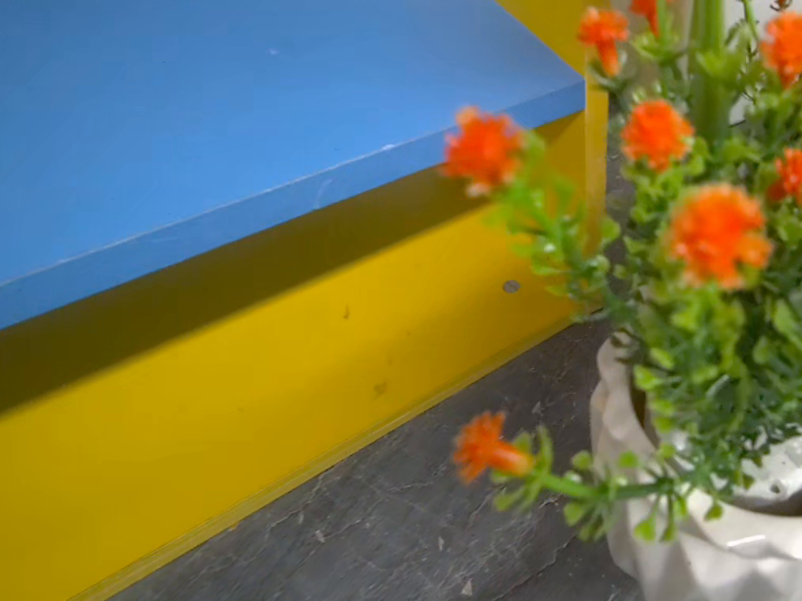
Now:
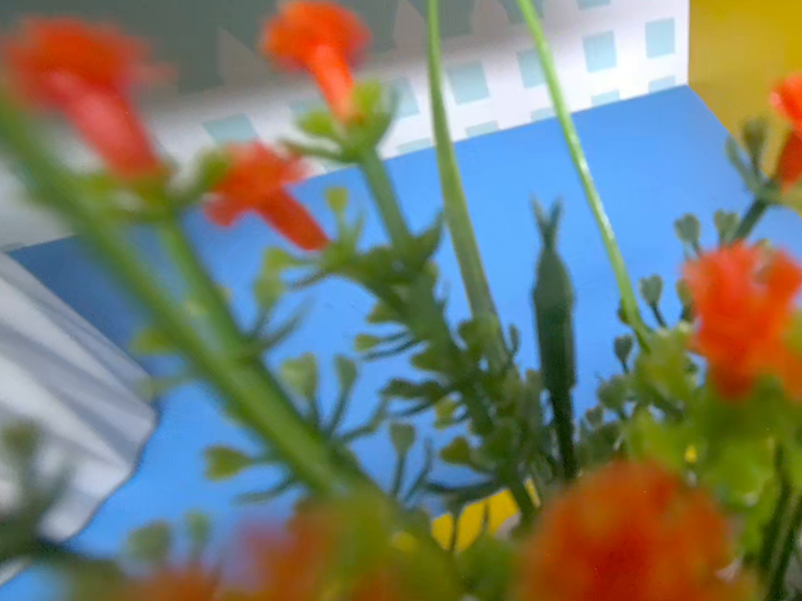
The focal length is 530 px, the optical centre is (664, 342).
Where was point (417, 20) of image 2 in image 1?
out of view
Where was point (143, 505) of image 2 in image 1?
out of view
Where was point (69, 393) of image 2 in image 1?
out of view
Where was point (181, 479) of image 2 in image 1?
out of view
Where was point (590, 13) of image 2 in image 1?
out of view
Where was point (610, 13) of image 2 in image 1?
out of view
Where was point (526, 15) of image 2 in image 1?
out of view
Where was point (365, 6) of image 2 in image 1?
out of view
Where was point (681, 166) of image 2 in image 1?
out of view
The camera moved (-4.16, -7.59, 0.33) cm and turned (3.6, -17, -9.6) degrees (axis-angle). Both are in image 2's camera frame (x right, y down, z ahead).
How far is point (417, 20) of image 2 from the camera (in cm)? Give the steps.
Match in image 1: out of view, so can't triangulate
Depth by eye: about 41.0 cm
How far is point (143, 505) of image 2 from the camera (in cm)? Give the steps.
Match in image 1: out of view, so can't triangulate
Depth by eye: about 17.6 cm
